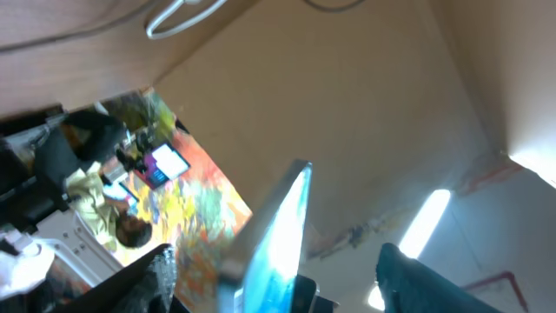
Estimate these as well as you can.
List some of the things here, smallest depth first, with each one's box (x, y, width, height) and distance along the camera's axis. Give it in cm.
1. white cable: [146, 0, 80, 40], 47.9 cm
2. tablet: [134, 143, 56, 47], 251.4 cm

